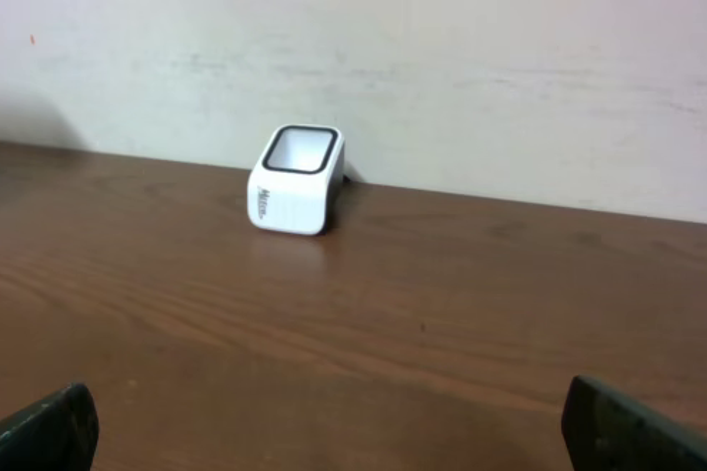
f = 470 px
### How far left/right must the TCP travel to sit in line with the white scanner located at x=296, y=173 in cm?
Left 3 cm.

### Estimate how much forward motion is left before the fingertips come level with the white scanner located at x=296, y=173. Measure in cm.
40 cm.

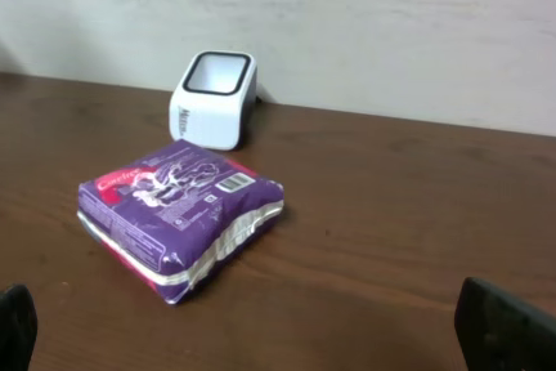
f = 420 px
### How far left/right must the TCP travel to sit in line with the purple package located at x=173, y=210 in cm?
Left 5 cm.

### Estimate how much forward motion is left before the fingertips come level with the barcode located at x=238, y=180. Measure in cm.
23 cm.

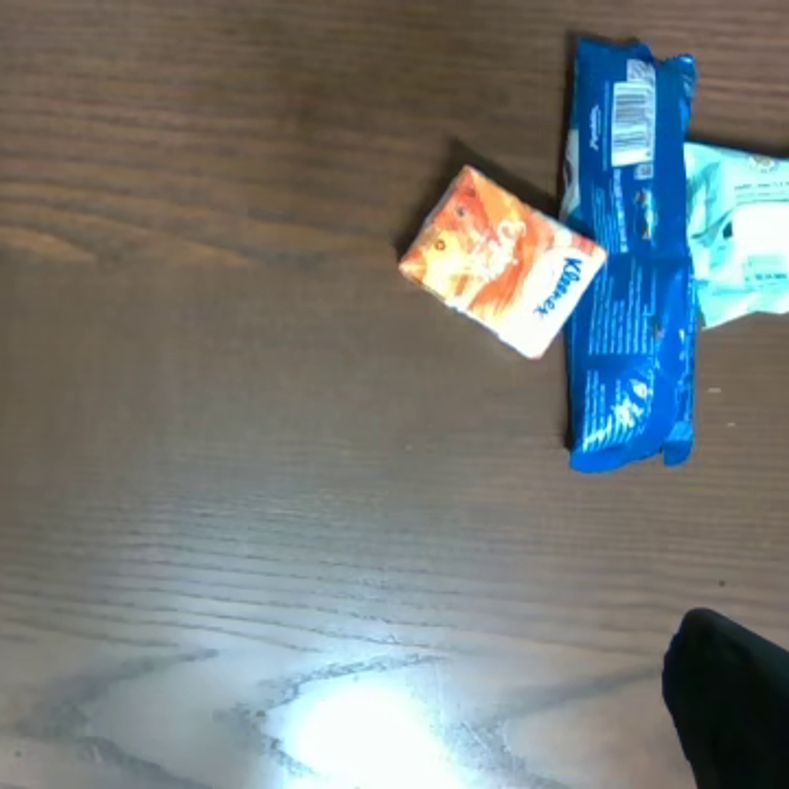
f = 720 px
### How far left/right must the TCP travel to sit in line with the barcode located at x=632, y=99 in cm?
Right 13 cm.

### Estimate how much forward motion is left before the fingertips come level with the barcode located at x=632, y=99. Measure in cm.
25 cm.

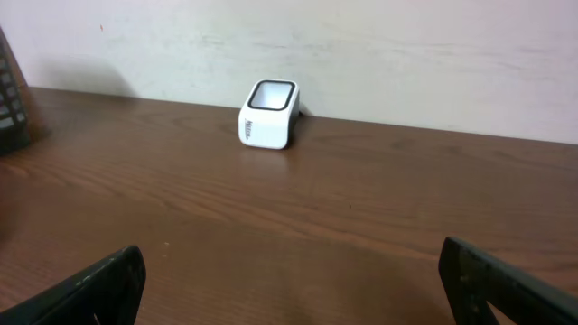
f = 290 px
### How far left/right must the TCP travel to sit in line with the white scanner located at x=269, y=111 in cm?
Left 3 cm.

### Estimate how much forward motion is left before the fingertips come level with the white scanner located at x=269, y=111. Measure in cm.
40 cm.

